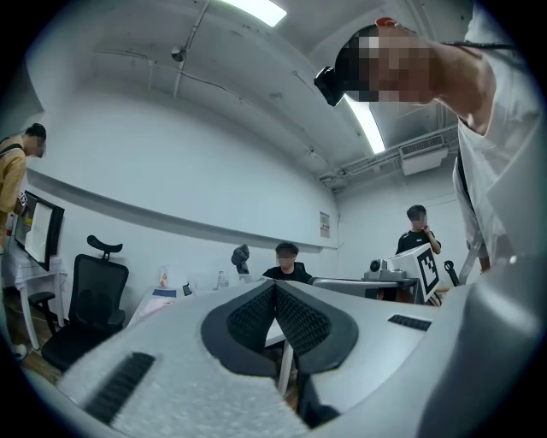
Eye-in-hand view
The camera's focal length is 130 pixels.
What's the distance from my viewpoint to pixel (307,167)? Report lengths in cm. 271 centimetres
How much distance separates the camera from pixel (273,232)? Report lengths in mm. 1802 millimetres
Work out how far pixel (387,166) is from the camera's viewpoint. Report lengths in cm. 237 centimetres
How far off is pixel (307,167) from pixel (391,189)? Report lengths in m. 2.02 metres
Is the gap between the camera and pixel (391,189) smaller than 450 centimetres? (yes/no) yes
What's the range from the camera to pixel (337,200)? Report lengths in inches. 133 inches
